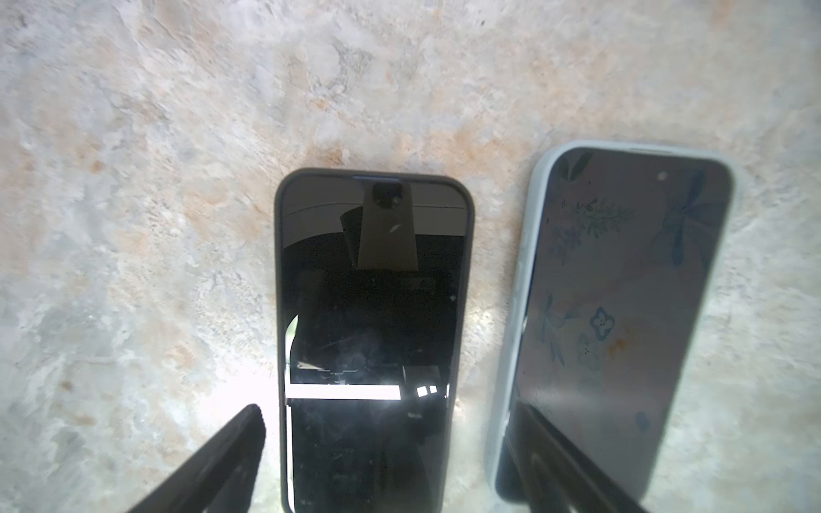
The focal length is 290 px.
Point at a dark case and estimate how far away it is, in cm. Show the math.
Location: (373, 311)
Opposite edges: (277, 340), (460, 340)
Span in the image = 460 − 277 = 183 px
Real span ≈ 7.4 cm
Depth = focal length × real span ÷ span in the image = 290 × 7.4 ÷ 183 = 11.7 cm
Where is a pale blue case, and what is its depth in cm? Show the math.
Location: (622, 311)
Opposite edges: (510, 314), (690, 344)
Span in the image = √((690 − 510)² + (344 − 314)²) = 182 px
Real span ≈ 7.5 cm
Depth = focal length × real span ÷ span in the image = 290 × 7.5 ÷ 182 = 12.0 cm
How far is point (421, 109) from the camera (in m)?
0.111
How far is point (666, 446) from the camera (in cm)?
13.9
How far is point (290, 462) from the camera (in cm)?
12.8
